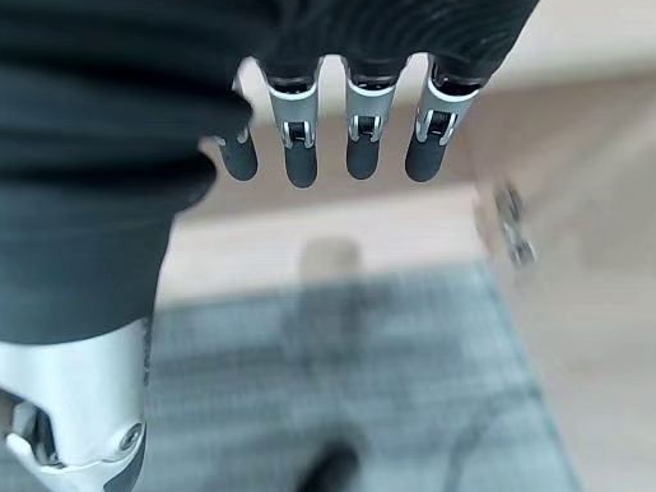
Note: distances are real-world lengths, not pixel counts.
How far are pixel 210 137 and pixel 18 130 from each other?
30 millimetres

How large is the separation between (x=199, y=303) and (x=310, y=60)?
62.1 centimetres

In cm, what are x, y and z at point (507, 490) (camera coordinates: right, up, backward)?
(25.3, -34.6, -57.9)

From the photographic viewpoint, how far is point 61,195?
0.198 feet

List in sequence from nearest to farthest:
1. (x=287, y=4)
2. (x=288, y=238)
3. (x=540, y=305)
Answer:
(x=287, y=4) < (x=540, y=305) < (x=288, y=238)

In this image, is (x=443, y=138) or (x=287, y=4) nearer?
(x=287, y=4)

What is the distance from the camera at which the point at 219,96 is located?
0.218ft

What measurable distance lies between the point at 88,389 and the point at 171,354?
1.793 ft

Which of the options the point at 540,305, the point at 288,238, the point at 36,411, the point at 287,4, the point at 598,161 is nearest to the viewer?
the point at 287,4

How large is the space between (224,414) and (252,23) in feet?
2.071

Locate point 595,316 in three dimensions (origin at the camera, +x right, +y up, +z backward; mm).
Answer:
(269, -73, -434)

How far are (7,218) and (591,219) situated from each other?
453mm

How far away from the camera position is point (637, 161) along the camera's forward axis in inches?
13.42

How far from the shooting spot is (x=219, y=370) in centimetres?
62.1

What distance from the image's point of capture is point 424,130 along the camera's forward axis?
0.143 m

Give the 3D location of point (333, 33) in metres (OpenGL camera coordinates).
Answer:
(0.001, 0.038, -0.075)

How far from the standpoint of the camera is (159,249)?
9.3 centimetres

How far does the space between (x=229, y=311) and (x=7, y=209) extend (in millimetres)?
614

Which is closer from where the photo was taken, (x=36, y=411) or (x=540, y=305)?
(x=36, y=411)

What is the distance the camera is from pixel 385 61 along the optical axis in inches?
3.33

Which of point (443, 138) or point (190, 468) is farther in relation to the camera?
point (190, 468)

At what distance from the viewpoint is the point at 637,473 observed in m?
0.436

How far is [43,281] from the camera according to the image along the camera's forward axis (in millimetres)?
77
